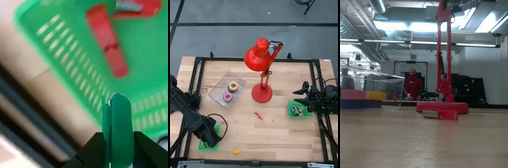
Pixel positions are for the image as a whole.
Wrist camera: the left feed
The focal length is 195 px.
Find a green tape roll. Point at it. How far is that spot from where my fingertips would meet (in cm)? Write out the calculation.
Where the fingertips would meet: pixel (117, 140), depth ≈ 11.0 cm
Green tape roll: pixel (116, 132), depth ≈ 8.9 cm
Forward = object depth - fingertip depth = 8.9 - 11.0 = -2.1 cm
Right of the fingertips ≈ -0.2 cm
Down from the fingertips ≈ -0.7 cm
Total distance = sqrt(forward^2 + right^2 + down^2) = sqrt((-2.1)^2 + (-0.2)^2 + (-0.7)^2) = 2.2 cm
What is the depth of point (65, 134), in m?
0.287
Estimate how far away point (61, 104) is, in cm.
25.6
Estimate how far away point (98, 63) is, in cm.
21.0
